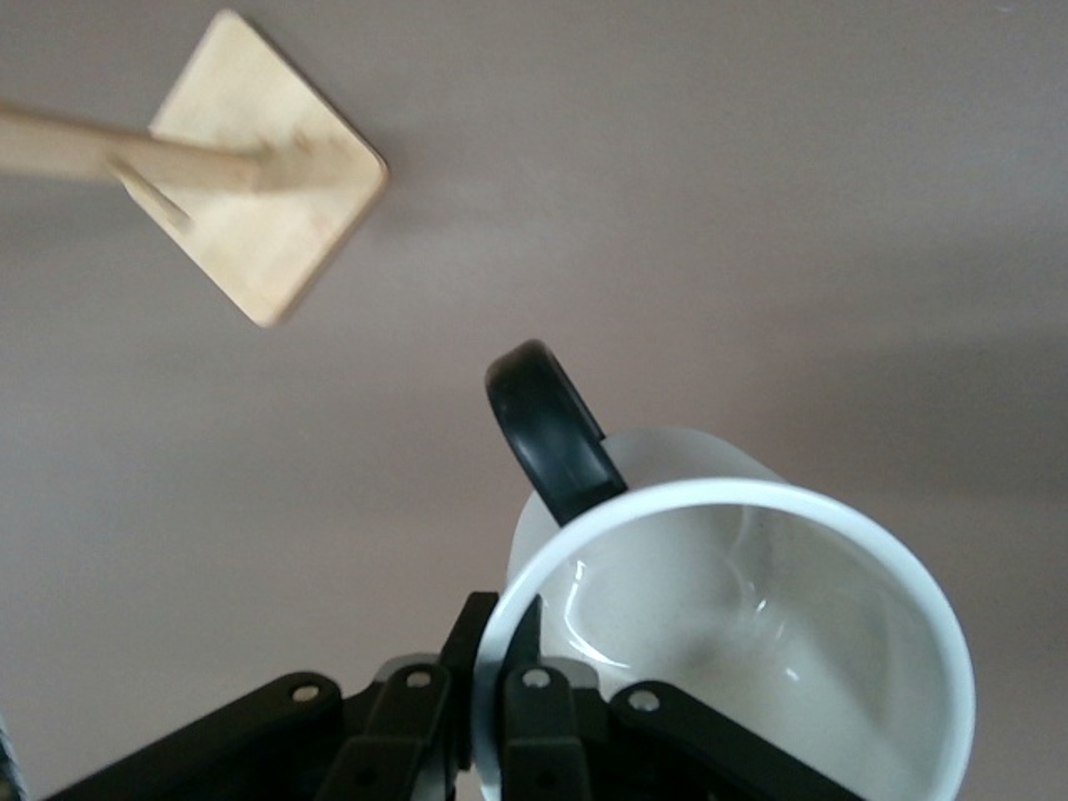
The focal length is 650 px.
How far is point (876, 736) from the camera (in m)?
0.14
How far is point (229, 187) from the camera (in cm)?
43.1
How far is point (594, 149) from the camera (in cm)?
41.8
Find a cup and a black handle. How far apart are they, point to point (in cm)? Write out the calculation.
Cup: at (710, 576), depth ≈ 19.2 cm
Black handle: at (551, 429), depth ≈ 12.3 cm
Offset in the image plane ≈ 6.7 cm
Depth offset = 19.2 − 12.3 = 6.9 cm
Straight-line distance = √(offset in the image plane² + depth offset²) = √(6.7² + 6.9²) = 9.6 cm
